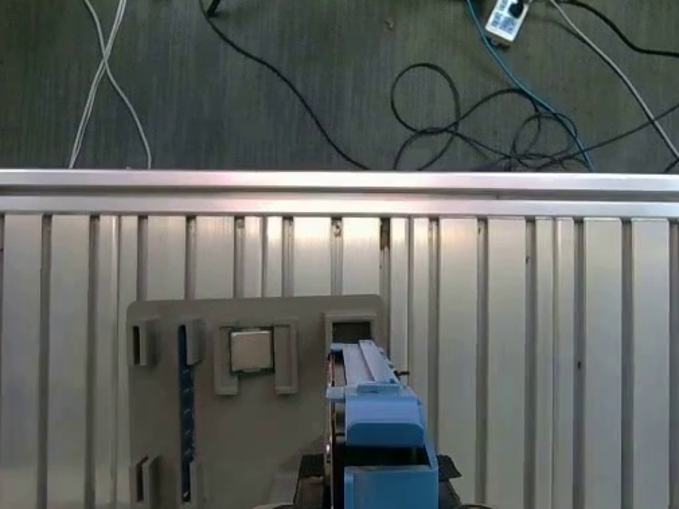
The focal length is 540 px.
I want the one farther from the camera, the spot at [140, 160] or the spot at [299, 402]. spot at [140, 160]
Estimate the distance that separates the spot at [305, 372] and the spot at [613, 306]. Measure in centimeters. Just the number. 25.9
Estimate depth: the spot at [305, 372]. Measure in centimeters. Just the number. 42.3
